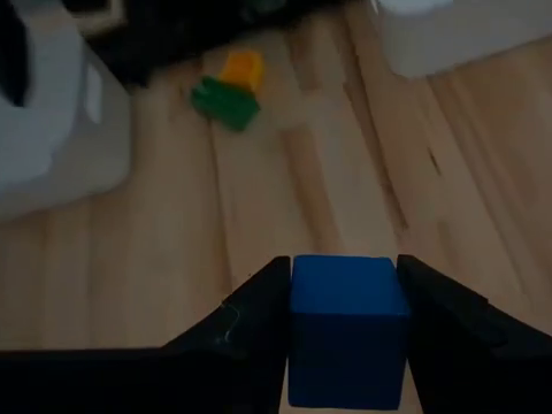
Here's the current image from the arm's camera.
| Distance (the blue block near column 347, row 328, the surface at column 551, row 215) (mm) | 246 |
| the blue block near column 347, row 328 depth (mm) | 83 |
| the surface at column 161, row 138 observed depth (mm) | 389 |
